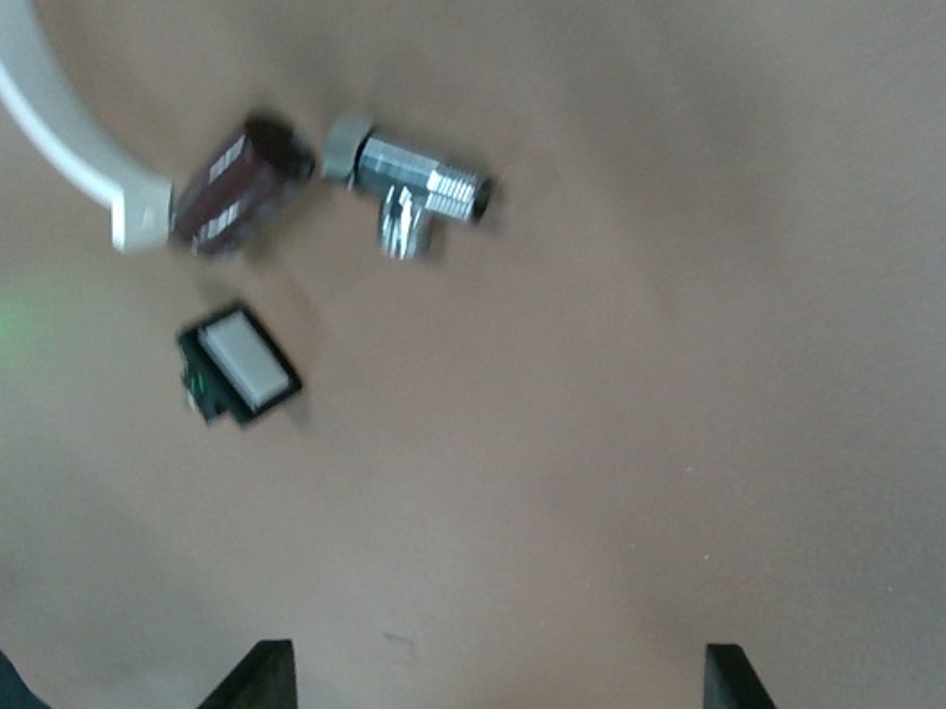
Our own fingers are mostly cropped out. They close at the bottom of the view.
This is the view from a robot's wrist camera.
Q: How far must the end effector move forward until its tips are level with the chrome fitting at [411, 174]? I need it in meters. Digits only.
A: 0.083
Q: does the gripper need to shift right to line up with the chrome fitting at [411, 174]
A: No
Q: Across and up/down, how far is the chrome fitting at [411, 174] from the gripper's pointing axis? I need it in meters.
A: 0.035 to the left, 0.139 up
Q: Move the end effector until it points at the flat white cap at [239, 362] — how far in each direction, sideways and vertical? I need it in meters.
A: 0.126 to the left, 0.075 up
